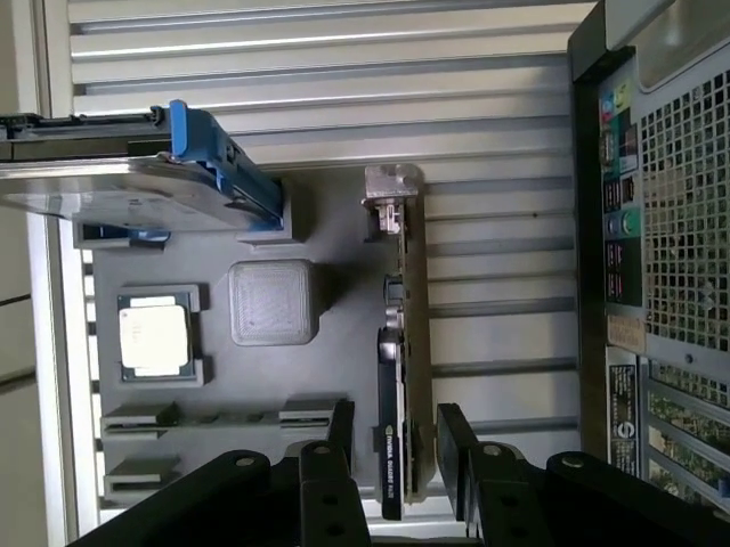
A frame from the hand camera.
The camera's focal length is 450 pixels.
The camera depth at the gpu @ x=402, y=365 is 215 mm.
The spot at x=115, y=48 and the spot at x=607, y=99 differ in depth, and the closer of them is the spot at x=607, y=99.
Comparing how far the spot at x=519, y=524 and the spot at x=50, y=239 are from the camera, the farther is the spot at x=50, y=239.
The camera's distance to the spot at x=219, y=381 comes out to 291 mm.
